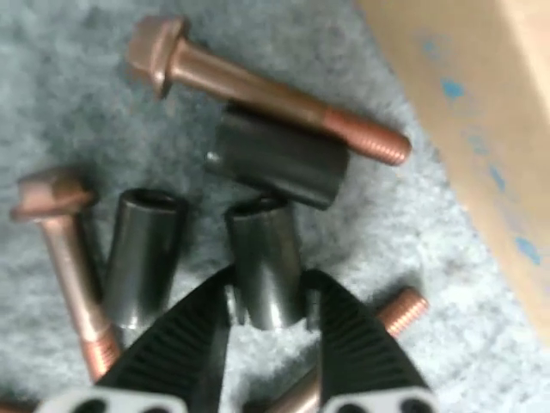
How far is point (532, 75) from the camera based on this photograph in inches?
2.22

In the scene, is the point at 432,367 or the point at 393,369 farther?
the point at 432,367

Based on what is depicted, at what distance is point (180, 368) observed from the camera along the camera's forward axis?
0.270ft

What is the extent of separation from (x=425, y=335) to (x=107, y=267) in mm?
96

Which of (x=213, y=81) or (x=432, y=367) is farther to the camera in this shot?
(x=432, y=367)

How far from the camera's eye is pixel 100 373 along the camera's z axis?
0.363 feet

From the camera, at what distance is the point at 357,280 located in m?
0.116

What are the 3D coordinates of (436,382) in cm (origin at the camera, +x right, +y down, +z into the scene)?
(5.0, 5.7, 12.7)

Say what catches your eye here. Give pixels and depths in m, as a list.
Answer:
- box wall (481,130): 0.078 m
- copper bolt (258,85): 0.093 m
- black sleeve (262,249): 0.102 m

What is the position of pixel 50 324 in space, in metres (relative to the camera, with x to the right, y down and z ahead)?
(-0.069, 0.034, 0.114)

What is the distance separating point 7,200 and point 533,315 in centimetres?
15.4

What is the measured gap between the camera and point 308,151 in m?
0.095

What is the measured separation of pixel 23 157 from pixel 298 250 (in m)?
0.076

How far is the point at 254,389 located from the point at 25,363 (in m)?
0.070

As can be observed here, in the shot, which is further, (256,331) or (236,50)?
(256,331)

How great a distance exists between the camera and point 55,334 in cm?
11.5

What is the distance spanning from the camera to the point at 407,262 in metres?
0.115

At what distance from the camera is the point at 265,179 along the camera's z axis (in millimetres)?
97
